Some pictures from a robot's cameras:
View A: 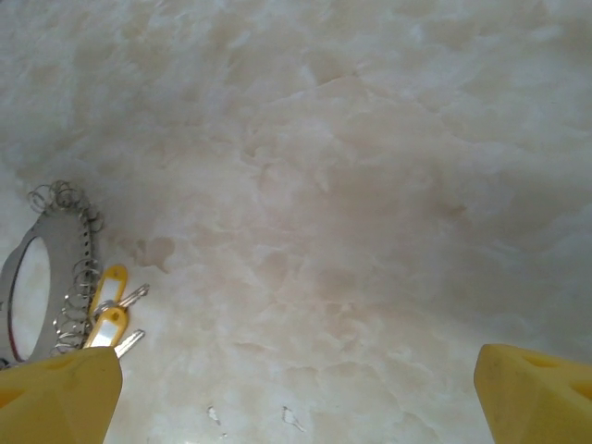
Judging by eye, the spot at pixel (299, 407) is 209 mm from the camera.
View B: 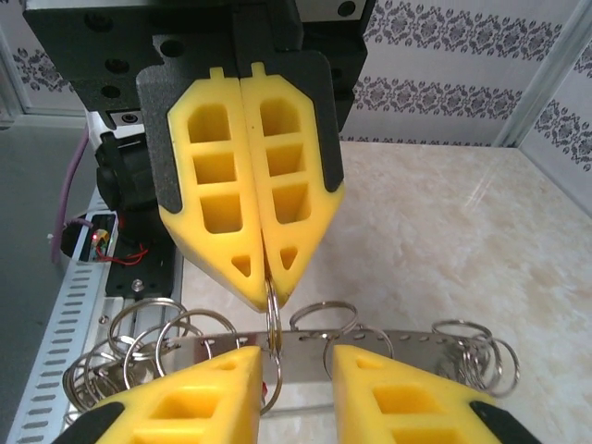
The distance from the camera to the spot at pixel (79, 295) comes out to 395 mm.
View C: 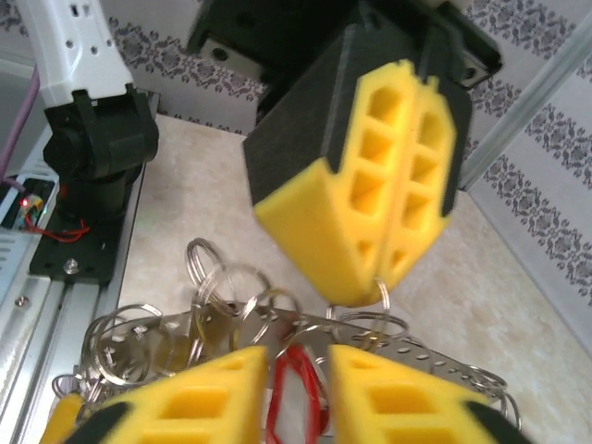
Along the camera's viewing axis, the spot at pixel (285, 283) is 448 mm out.
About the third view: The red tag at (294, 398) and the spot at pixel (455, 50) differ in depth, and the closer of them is the spot at pixel (455, 50).
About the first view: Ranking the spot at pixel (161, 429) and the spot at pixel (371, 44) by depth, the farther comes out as the spot at pixel (371, 44).
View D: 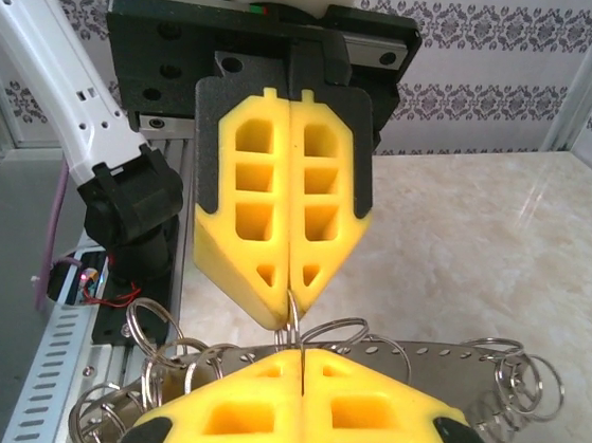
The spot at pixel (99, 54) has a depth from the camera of 620 mm.
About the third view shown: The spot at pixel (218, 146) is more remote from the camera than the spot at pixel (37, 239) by 239 mm.
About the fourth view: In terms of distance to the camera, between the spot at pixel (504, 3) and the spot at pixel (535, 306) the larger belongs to the spot at pixel (504, 3).
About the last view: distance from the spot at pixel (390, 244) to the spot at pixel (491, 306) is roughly 140 mm
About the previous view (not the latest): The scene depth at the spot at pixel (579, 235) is 663 mm.
